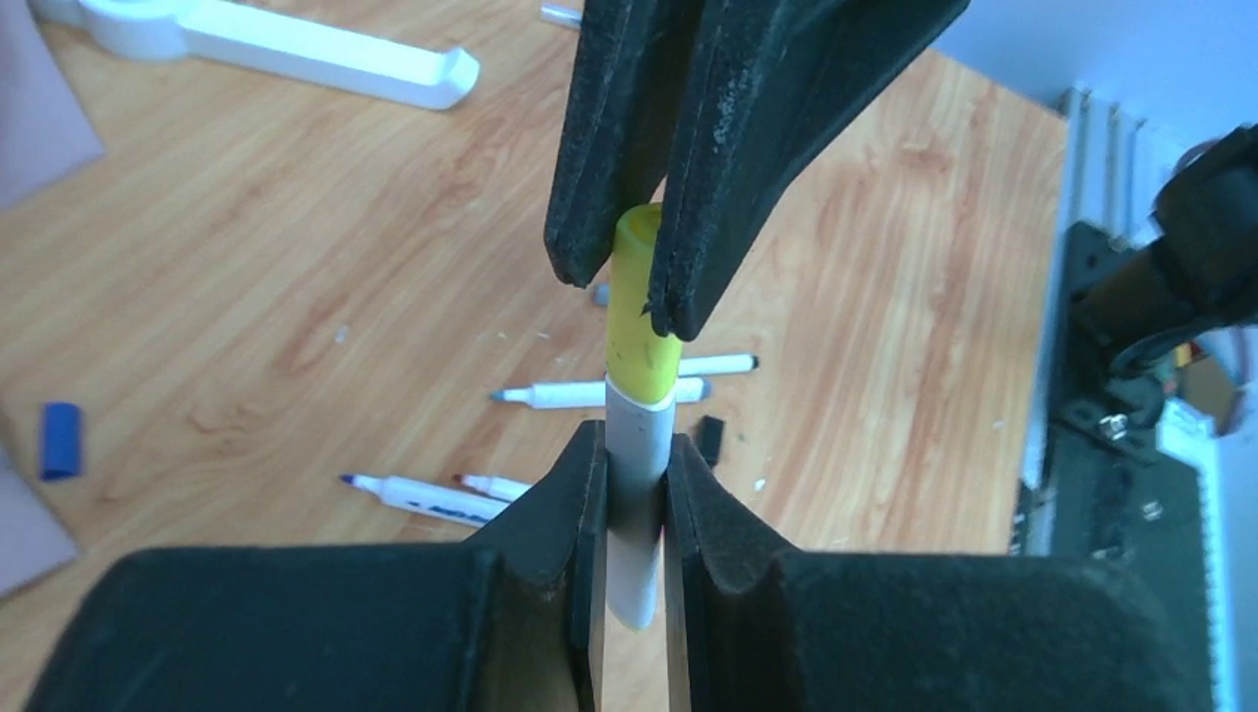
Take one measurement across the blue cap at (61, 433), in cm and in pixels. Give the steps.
Actual size ≈ 3.2 cm
Opposite edges: (61, 402), (61, 479)
Size in the image = 479 - 402 = 77 px
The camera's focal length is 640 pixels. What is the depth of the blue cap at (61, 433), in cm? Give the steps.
Depth = focal length · actual size / size in the image = 640 · 3.2 / 77 = 26.6 cm
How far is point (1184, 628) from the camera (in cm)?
33.7
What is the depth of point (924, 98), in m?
0.532
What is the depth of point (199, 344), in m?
0.288
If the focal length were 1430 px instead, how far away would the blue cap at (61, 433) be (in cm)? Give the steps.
Depth = focal length · actual size / size in the image = 1430 · 3.2 / 77 = 59.4 cm
